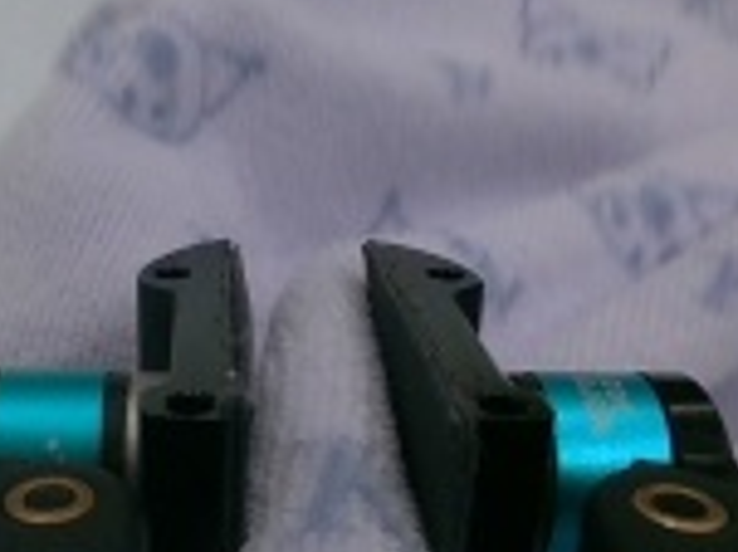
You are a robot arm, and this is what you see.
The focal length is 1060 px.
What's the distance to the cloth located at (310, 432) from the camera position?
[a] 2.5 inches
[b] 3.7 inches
[b] 3.7 inches

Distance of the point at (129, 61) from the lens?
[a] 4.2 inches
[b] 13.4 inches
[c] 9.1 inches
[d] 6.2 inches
[d] 6.2 inches

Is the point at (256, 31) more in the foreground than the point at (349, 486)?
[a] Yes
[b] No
[b] No

